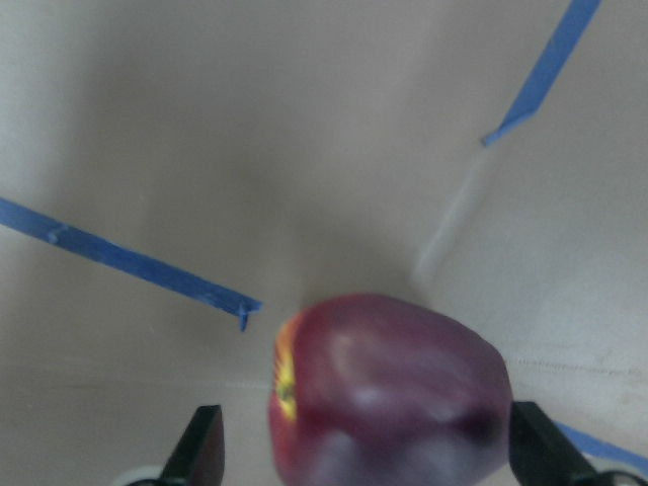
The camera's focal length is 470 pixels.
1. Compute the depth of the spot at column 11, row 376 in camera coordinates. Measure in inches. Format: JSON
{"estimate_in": 7.7}
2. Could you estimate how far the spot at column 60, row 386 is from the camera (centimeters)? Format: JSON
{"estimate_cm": 19.9}
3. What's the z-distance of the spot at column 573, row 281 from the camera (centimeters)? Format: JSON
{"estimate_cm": 20.1}
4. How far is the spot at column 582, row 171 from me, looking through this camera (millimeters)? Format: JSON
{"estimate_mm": 186}
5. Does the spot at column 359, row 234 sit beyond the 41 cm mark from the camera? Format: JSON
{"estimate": false}
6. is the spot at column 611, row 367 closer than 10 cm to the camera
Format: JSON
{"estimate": false}
